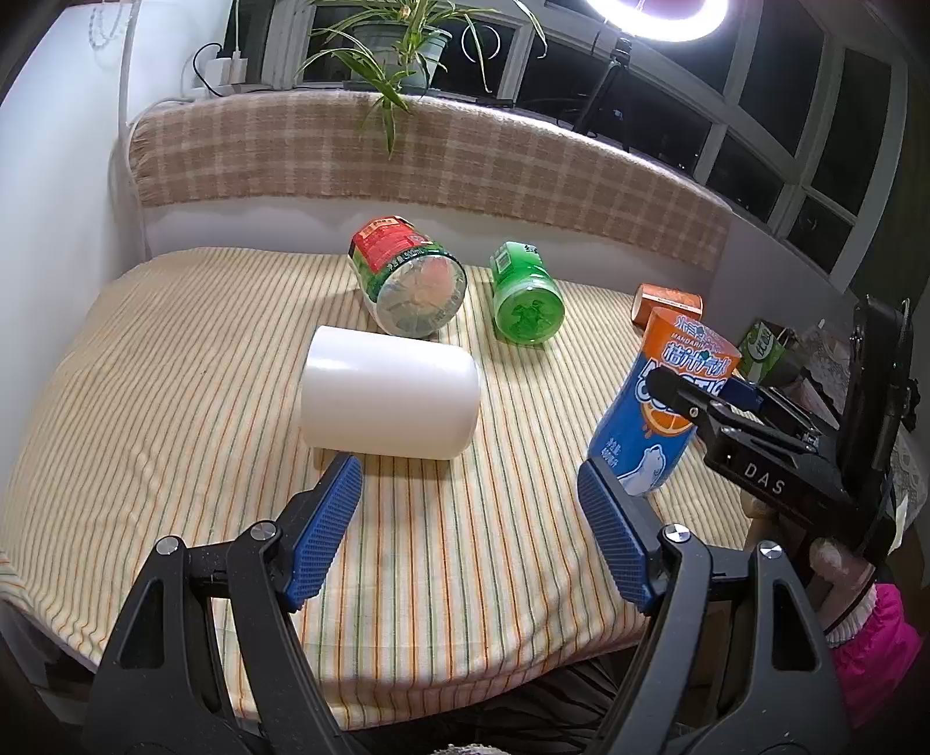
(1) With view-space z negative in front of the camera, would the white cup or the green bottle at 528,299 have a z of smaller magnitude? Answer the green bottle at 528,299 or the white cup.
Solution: the white cup
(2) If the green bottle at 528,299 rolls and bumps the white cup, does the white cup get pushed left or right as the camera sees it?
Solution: left
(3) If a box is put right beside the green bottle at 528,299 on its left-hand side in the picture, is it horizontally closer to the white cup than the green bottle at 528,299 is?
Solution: yes
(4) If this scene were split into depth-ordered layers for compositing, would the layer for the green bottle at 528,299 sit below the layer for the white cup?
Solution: yes
